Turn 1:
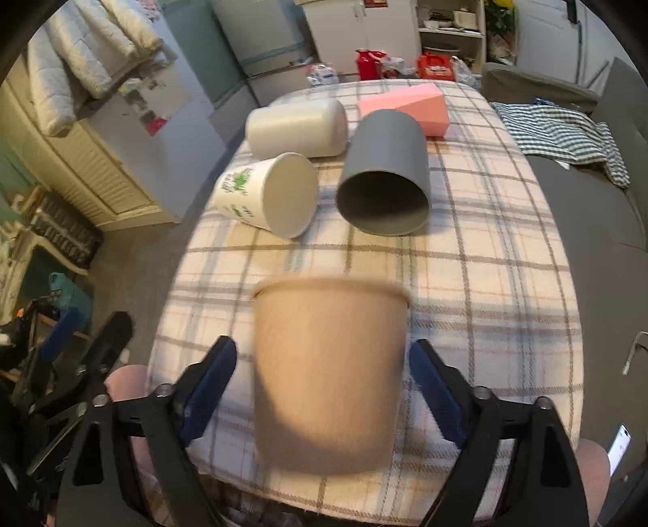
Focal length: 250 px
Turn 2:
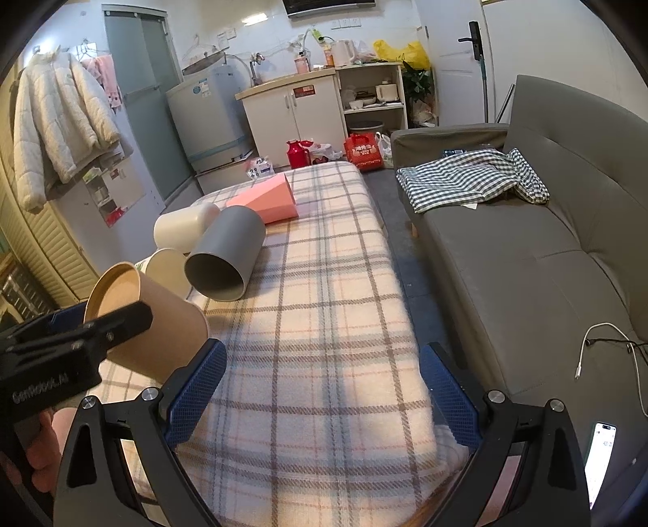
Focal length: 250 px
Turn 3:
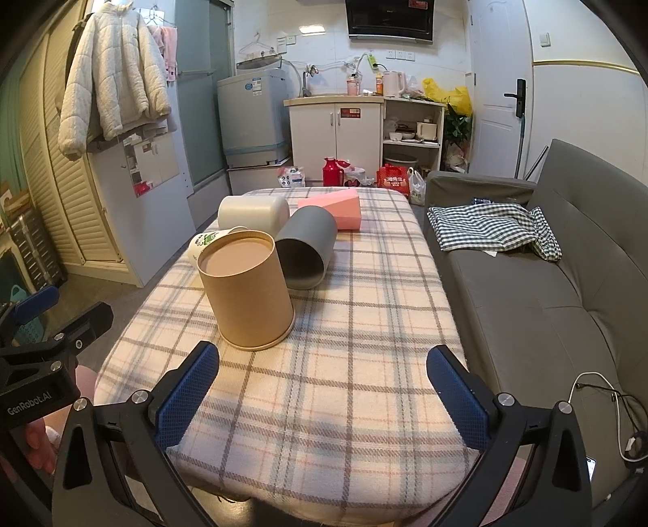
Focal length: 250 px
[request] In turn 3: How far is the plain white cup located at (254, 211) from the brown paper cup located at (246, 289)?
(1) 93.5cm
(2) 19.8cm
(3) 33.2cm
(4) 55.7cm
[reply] (2) 19.8cm
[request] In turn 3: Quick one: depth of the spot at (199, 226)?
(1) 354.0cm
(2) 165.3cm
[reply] (2) 165.3cm
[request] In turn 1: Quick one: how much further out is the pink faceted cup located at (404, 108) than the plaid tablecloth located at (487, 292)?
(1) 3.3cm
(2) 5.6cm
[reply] (2) 5.6cm
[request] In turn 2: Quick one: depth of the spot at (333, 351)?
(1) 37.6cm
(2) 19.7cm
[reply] (2) 19.7cm
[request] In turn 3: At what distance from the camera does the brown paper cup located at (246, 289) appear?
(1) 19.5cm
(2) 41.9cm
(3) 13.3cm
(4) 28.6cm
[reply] (1) 19.5cm
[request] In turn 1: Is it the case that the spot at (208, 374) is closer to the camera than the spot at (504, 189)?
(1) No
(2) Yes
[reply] (2) Yes
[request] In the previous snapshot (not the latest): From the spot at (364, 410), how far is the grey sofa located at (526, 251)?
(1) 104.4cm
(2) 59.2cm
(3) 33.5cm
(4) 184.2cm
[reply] (2) 59.2cm
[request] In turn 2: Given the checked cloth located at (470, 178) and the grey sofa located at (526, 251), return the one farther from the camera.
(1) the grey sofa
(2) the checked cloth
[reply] (2) the checked cloth
